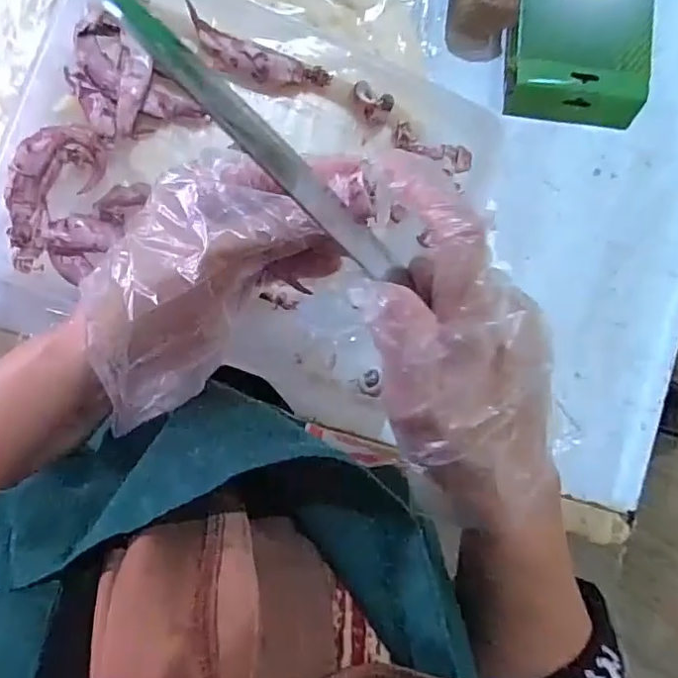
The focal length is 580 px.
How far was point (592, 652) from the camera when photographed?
0.329 m

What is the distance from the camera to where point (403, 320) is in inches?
8.79

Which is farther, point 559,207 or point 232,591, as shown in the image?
point 559,207

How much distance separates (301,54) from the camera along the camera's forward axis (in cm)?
37.9

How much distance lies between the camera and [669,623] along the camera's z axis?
0.525 meters

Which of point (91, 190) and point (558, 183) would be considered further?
point (558, 183)

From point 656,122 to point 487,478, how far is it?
40.3 cm

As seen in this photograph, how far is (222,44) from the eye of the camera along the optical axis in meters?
0.360

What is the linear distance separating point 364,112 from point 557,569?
296 millimetres

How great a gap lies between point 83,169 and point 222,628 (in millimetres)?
296

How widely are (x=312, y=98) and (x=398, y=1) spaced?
0.317 feet

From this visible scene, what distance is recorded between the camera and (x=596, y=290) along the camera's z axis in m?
0.514

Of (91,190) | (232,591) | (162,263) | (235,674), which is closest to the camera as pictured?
(235,674)

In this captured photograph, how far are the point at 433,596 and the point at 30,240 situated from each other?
29.4cm

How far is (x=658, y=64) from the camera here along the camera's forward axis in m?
0.506

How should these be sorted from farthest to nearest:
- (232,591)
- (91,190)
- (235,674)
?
(91,190)
(232,591)
(235,674)

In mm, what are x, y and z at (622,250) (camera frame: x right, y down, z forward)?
(239, -77, 513)

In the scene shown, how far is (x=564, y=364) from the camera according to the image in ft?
1.667

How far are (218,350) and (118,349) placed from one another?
0.164 feet

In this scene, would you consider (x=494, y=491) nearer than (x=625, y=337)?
Yes

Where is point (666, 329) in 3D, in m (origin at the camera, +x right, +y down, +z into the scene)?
(0.278, -0.011, 0.524)

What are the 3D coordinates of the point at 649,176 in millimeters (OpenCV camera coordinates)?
(262, -140, 510)

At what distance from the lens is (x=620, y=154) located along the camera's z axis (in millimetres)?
506
